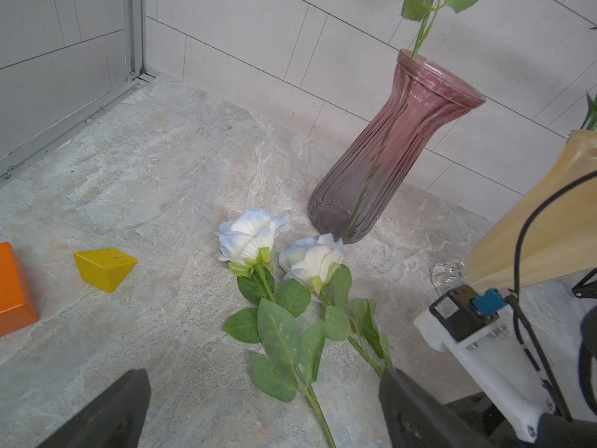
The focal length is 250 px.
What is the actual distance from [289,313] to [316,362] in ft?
0.17

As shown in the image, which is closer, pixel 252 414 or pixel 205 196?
pixel 252 414

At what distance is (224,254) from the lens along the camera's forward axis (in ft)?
0.84

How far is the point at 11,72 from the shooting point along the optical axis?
10.39 inches

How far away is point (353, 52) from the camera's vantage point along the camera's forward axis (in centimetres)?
50.6

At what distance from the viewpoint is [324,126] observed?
57.9 centimetres

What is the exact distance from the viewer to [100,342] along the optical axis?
18.3cm

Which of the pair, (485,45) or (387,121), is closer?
(387,121)

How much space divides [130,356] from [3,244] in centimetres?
13.2

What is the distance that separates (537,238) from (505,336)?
172mm

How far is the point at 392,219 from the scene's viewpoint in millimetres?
484

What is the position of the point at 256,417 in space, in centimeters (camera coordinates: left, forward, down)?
(3.6, 20.1, 15.1)

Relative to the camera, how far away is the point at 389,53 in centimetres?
50.8

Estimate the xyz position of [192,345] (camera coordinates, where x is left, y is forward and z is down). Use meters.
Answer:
(0.096, 0.212, 0.103)

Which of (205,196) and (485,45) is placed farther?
(485,45)

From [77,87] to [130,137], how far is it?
0.14 m

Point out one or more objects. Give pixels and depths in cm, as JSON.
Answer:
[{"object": "yellow wedge", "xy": [106, 268], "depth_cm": 18.7}]

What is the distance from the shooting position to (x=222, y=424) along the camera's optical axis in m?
0.19
